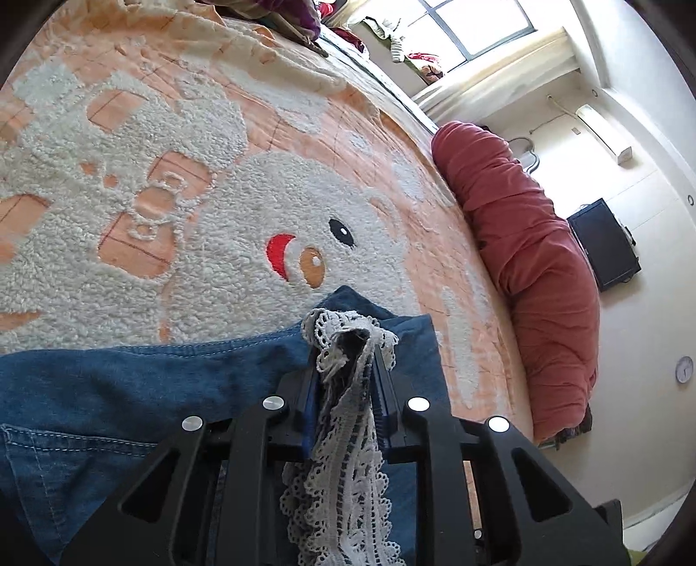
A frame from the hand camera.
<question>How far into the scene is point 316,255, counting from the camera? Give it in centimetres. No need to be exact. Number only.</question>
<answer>21</answer>
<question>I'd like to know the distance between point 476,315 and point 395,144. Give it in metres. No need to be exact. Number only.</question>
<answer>0.39</answer>
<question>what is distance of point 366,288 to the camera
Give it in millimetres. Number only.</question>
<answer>242</answer>
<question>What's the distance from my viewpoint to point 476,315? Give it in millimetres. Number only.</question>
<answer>445</answer>
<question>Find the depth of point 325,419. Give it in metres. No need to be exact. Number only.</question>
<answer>0.09</answer>
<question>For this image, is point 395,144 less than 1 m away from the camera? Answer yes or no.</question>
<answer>yes</answer>
